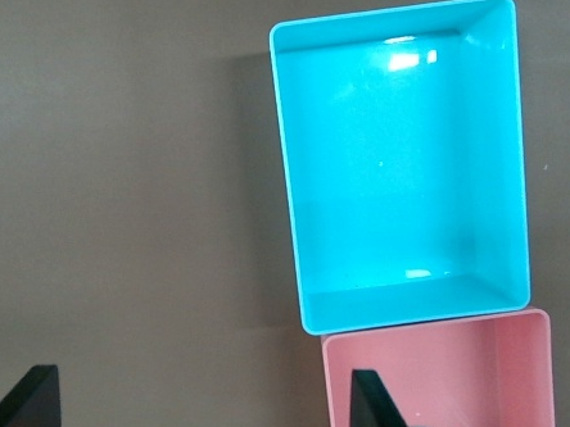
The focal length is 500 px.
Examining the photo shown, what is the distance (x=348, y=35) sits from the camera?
1.782ft

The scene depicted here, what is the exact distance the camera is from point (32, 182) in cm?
57.0

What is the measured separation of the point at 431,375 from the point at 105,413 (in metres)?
0.42

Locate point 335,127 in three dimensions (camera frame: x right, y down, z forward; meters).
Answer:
(0.058, -0.101, 0.589)

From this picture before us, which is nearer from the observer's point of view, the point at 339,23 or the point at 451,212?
the point at 339,23

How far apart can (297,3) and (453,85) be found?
20.6 centimetres

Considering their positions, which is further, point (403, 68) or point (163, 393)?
point (163, 393)

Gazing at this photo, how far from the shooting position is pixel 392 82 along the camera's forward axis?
0.59m

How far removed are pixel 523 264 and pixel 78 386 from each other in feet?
1.77

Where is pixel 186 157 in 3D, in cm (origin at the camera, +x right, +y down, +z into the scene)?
(-11.7, -6.7, 58.1)

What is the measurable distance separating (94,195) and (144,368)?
8.93 inches

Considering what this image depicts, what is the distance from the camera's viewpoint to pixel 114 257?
23.32 inches

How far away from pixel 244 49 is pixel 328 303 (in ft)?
1.02

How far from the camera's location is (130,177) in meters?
0.58

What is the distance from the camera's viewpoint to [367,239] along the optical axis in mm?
613

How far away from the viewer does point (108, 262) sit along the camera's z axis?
0.59 meters

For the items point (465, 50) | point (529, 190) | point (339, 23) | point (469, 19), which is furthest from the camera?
point (529, 190)

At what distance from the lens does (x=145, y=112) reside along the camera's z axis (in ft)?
1.86

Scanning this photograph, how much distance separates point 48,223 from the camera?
57.9cm

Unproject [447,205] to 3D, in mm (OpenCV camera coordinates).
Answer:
(193, -10, 614)

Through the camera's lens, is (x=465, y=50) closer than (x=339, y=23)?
No

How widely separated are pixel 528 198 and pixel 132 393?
544mm

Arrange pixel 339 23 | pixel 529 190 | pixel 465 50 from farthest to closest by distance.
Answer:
pixel 529 190, pixel 465 50, pixel 339 23
